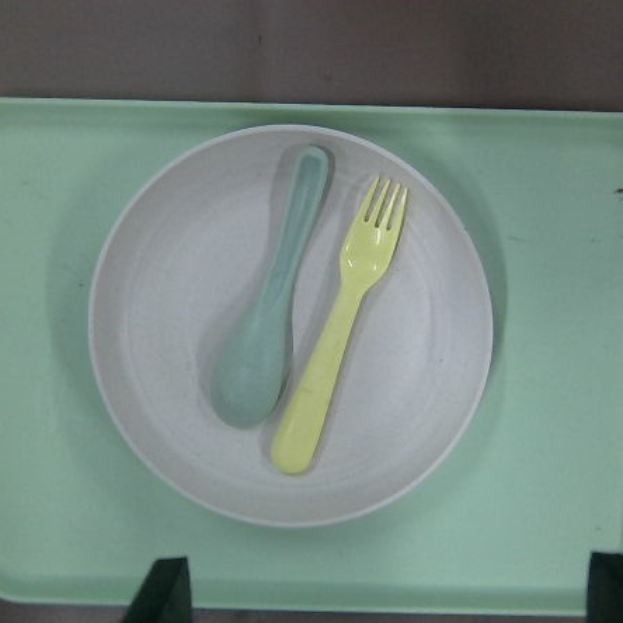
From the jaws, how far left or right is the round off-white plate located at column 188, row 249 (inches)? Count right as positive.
-3.5
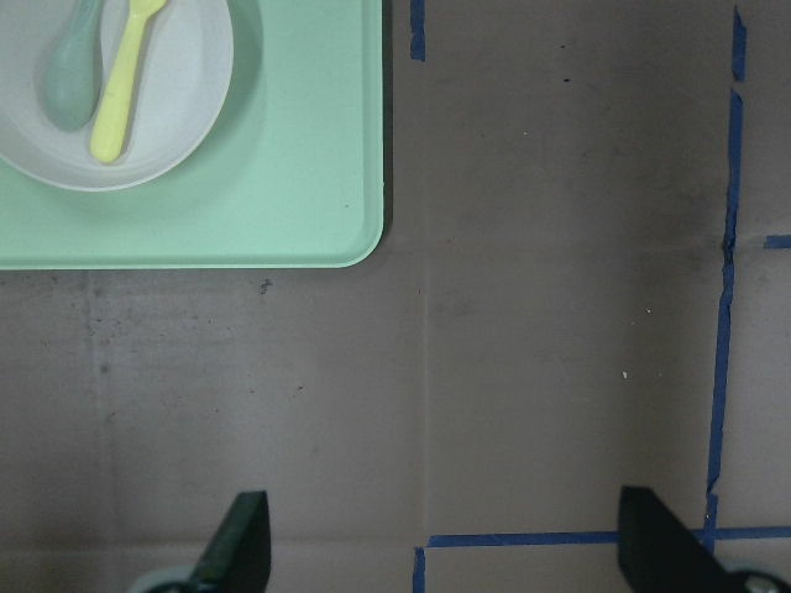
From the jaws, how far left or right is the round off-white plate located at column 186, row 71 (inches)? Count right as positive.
-6.5
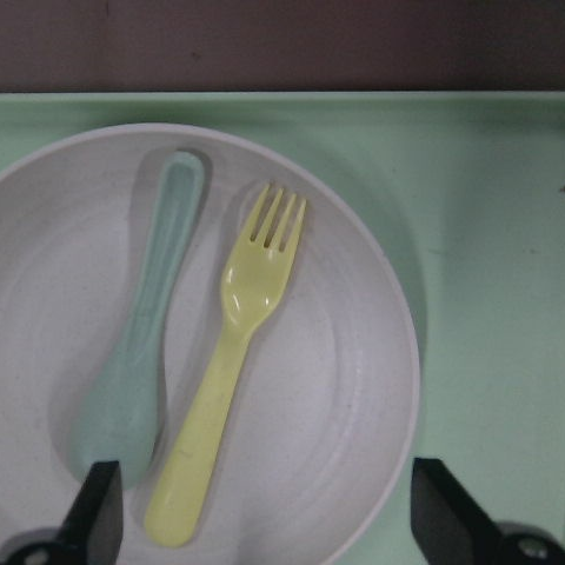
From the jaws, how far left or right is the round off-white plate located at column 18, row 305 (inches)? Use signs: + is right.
-3.8
